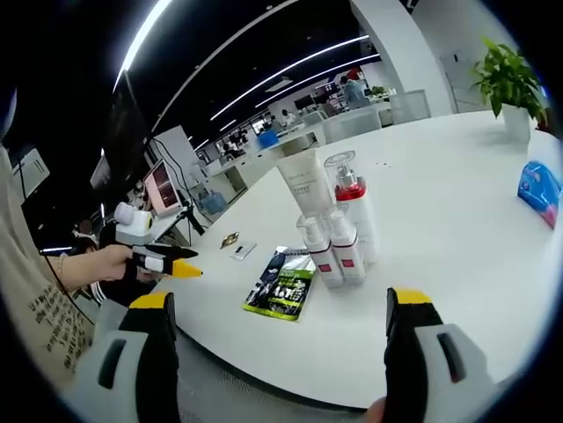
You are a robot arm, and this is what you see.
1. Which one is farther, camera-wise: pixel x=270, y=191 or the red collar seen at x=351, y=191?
Pixel x=270, y=191.
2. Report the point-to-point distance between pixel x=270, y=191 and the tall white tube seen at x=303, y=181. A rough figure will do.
Approx. 573 mm.
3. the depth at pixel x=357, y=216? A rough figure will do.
Approx. 208 mm.
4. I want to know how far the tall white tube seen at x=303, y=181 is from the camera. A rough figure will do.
Approx. 228 mm.
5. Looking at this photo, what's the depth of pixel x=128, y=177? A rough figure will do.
Approx. 679 mm.
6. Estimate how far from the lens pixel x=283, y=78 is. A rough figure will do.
Approx. 4670 mm.
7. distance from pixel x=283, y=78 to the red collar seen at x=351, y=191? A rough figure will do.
Approx. 6028 mm.
